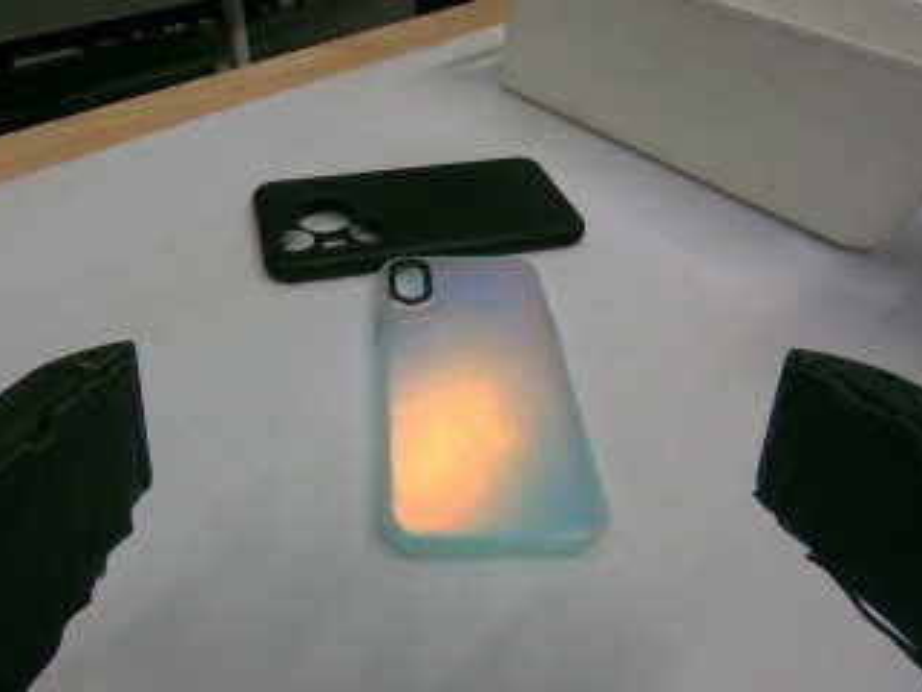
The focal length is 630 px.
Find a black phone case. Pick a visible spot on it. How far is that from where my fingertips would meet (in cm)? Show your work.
Where the fingertips would meet: pixel (450, 358), depth ~ 11.2 cm
Black phone case: pixel (413, 217), depth ~ 31.8 cm
Ahead = object depth - fingertip depth = 31.8 - 11.2 = 20.6 cm
Right of the fingertips ~ 0.0 cm
Down from the fingertips ~ -6.8 cm
Straight-line distance = sqrt(ahead**2 + right**2 + down**2) = sqrt(20.6**2 + 0.0**2 + (-6.8)**2) = 21.7 cm
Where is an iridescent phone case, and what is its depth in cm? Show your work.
Position in the image: (479, 407)
Edge pixels: (381, 410), (576, 403)
Size in the image = sqrt((576 - 381)**2 + (410 - 403)**2) = 195 px
Real size ~ 7.7 cm
Depth = focal length * real size / size in the image = 630 * 7.7 / 195 = 24.9 cm
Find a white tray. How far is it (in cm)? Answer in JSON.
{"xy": [779, 116], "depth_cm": 31.7}
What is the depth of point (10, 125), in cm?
165.3
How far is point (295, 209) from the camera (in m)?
0.32
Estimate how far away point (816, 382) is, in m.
0.07
